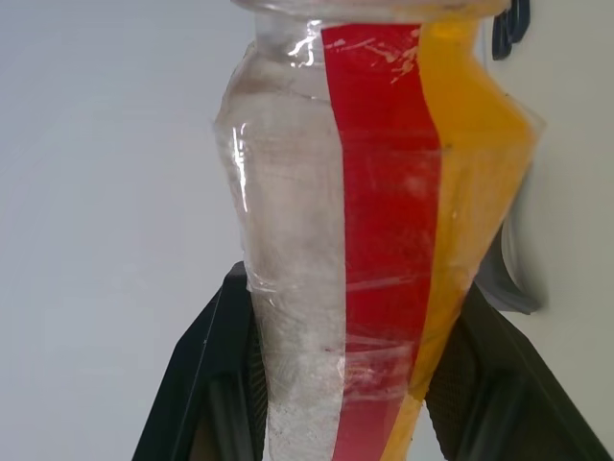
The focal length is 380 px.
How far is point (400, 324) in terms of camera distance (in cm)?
6.2

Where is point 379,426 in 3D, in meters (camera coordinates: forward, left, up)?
(0.077, -0.015, -0.040)

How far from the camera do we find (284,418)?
77 millimetres

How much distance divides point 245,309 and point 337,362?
0.062 feet

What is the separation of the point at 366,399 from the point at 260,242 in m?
0.037

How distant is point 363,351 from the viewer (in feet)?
0.211

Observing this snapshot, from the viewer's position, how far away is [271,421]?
0.258ft

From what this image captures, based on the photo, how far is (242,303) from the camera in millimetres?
69

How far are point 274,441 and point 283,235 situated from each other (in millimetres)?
52

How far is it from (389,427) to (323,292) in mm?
38

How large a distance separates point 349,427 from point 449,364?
2.6cm

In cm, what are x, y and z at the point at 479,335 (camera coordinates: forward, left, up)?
(6.1, -2.8, -1.7)

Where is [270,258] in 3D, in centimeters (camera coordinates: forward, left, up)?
(6.2, 0.6, -0.4)

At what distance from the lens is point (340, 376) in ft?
0.221

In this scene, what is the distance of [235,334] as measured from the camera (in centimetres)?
6.3

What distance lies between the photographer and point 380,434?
79mm

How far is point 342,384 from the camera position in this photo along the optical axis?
0.069m
